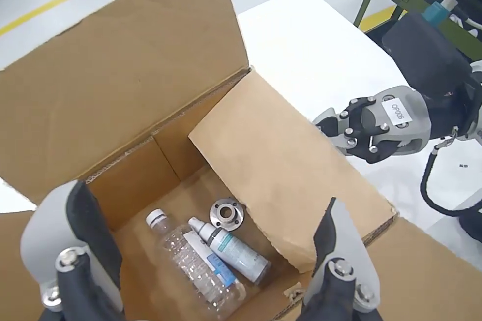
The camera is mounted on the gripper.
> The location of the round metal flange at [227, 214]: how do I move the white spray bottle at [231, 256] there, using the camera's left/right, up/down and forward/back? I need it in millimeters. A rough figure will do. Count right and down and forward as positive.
-3, -55, 39
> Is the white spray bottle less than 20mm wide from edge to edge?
Nope
